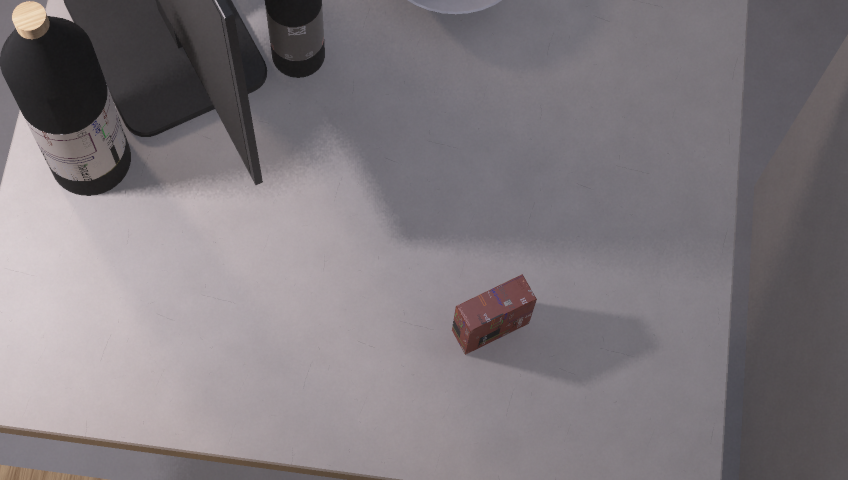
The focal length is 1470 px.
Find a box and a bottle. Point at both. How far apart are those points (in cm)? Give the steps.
Box: pixel (493, 314), depth ≈ 147.2 cm
Bottle: pixel (65, 100), depth ≈ 138.6 cm
Offset across the image ≈ 45.7 cm
Depth offset = 147.2 − 138.6 = 8.6 cm
Total distance = √(offset across the image² + depth offset²) = √(45.7² + 8.6²) = 46.5 cm
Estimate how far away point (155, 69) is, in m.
1.638
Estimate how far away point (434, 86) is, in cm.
165.3
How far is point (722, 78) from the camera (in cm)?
166.9
